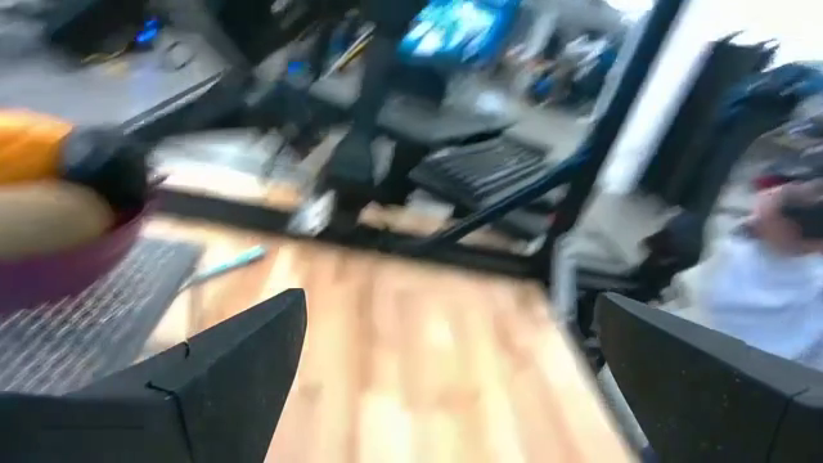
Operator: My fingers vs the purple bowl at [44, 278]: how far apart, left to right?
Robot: Left 8.6 in.
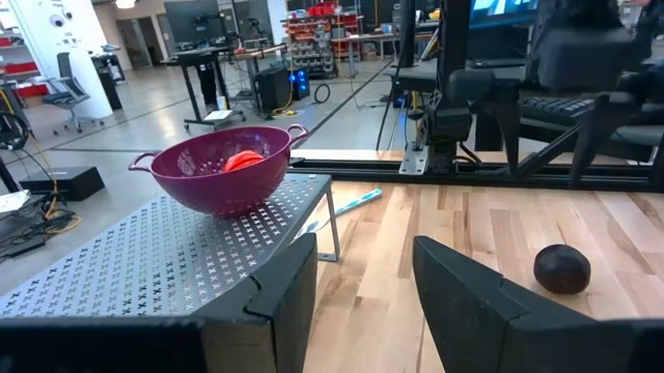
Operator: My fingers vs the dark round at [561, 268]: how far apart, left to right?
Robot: Right 9.7 in.
